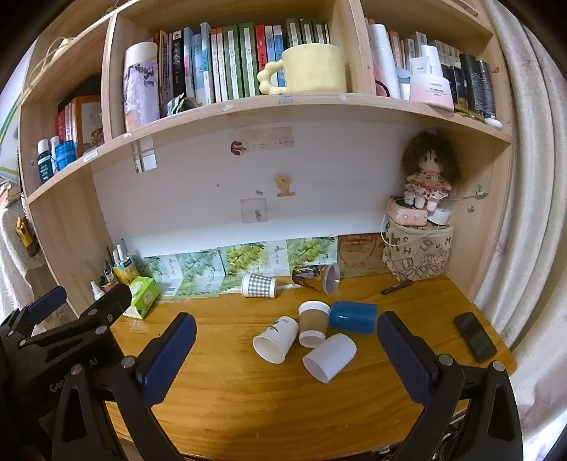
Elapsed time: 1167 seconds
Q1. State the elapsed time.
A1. 1167 seconds

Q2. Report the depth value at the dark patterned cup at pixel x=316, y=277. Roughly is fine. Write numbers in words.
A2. twenty-two inches

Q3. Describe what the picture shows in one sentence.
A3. A black robotic gripper is open over a wooden desk with several cups on it, below a curved shelf of books and beside a doll on a box.

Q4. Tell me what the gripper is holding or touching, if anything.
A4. Nothing

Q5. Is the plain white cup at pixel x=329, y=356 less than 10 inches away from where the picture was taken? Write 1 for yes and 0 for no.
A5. 0

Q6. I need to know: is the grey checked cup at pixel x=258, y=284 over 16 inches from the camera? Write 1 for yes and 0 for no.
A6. 1

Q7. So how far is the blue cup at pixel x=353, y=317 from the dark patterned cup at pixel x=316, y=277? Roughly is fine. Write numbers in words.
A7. six inches

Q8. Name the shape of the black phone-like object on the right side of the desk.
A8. Rectangular with rounded corners

